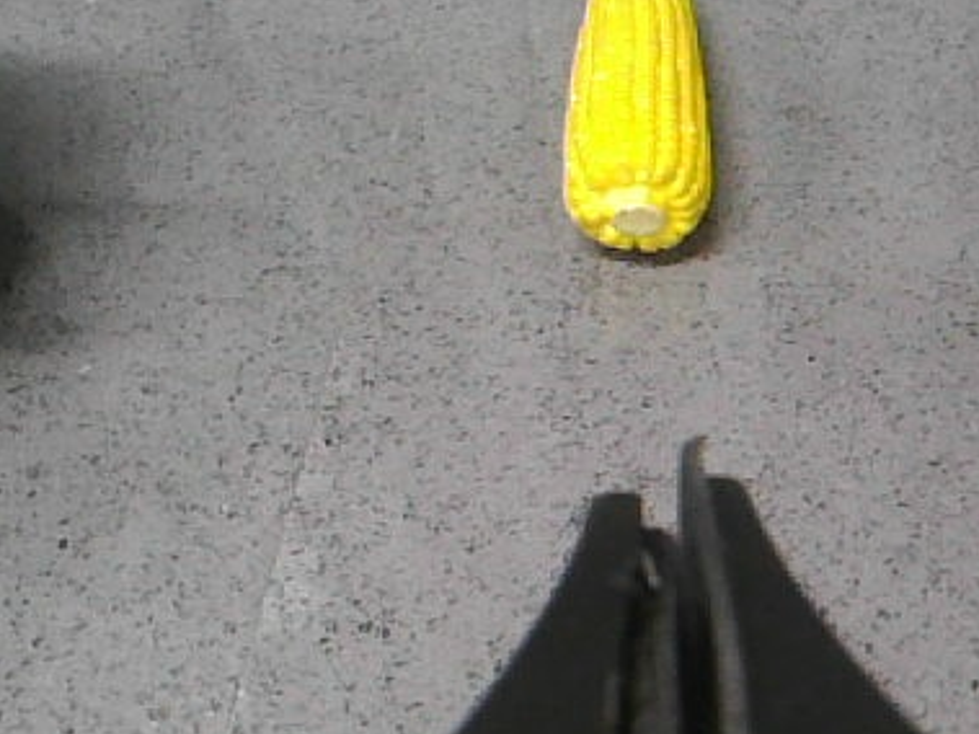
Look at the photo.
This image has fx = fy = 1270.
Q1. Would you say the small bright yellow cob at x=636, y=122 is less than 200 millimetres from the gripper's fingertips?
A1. No.

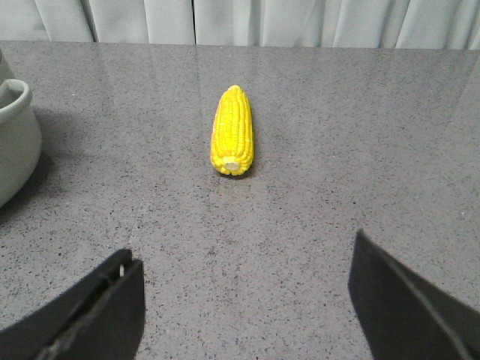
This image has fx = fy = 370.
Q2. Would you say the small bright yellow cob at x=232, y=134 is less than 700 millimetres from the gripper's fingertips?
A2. Yes.

